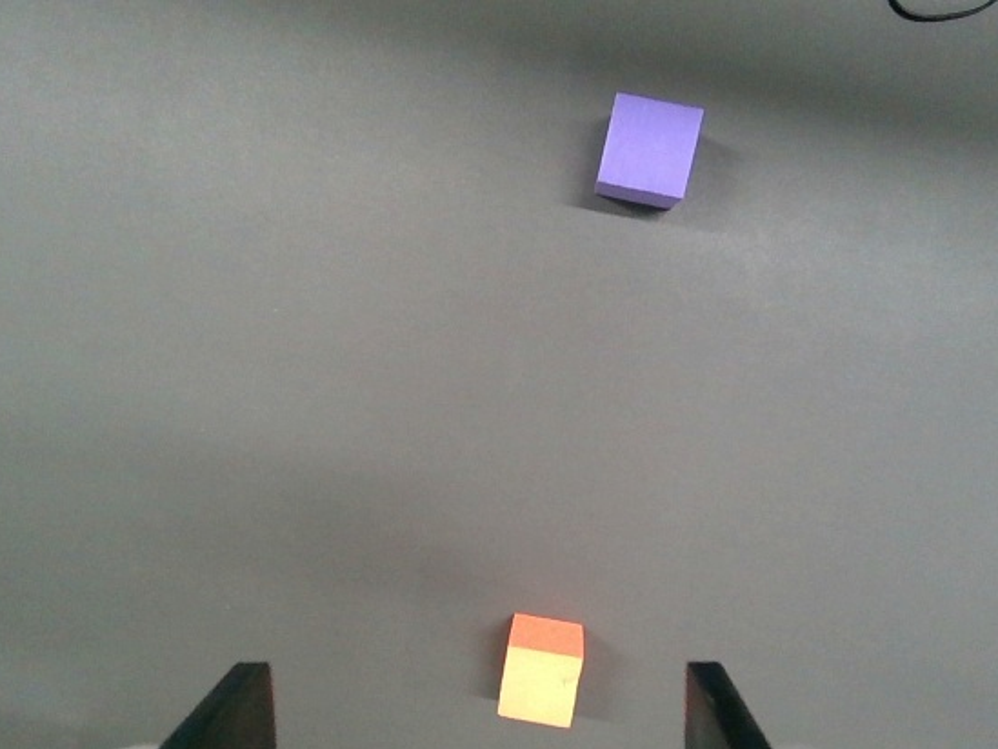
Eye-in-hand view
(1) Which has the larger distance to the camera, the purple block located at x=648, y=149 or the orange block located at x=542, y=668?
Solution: Probably the orange block.
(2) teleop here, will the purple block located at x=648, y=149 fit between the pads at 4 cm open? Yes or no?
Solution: no
